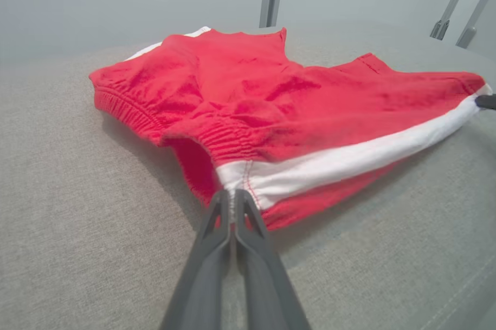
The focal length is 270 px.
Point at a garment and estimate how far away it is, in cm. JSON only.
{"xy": [208, 81], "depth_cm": 26.9}
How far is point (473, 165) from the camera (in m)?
0.24
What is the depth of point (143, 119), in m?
0.18
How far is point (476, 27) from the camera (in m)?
1.03
